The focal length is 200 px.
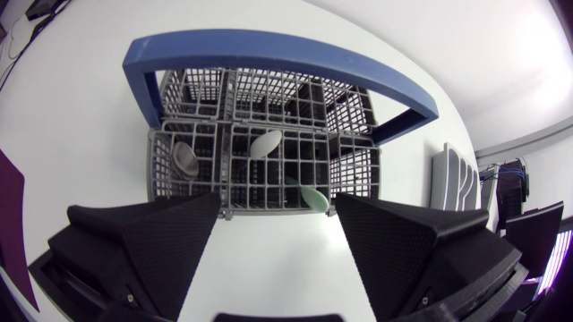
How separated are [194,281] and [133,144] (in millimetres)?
209

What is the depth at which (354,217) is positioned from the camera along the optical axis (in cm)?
8.6

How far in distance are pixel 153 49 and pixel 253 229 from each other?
0.248 metres

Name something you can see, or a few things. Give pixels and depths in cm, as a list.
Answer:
- white spoon [267, 142]: 14.1 cm
- basket [268, 116]: 17.1 cm
- silver spoon [183, 156]: 13.0 cm
- green spoon [312, 197]: 14.8 cm

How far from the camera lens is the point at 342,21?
0.430 metres

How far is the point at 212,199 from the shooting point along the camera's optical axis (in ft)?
0.329

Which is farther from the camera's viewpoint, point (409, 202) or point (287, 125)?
point (409, 202)

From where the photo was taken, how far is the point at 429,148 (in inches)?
16.41

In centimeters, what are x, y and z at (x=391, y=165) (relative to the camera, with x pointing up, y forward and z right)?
(-4.0, 35.8, 22.6)

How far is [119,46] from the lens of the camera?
25.5 cm

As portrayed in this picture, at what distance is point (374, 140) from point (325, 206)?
10.3cm

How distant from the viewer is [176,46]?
0.068 m

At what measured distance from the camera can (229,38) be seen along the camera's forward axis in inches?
2.82

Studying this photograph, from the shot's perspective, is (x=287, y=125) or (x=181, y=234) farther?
(x=287, y=125)

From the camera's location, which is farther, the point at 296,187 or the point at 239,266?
the point at 239,266

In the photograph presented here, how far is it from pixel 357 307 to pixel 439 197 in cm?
29.8

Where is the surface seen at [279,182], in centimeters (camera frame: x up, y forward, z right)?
(-3.0, 16.2, 0.1)

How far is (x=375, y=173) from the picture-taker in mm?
196
